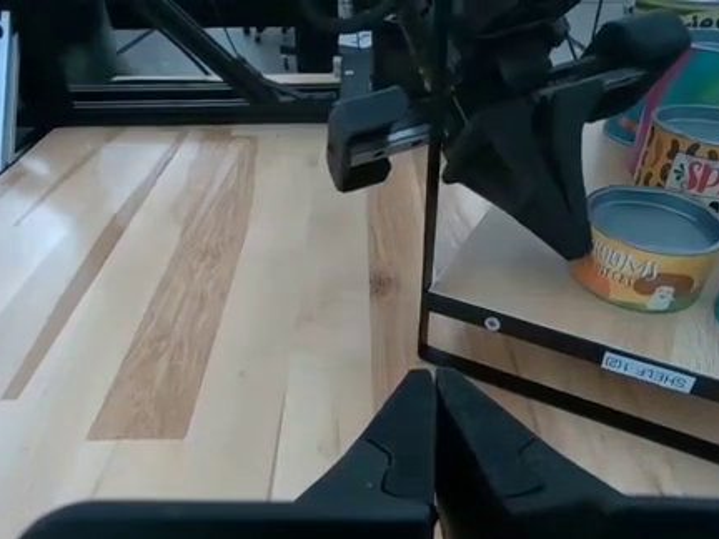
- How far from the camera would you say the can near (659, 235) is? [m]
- Roughly 0.256 m.
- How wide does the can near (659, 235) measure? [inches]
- 2.1 in or so.
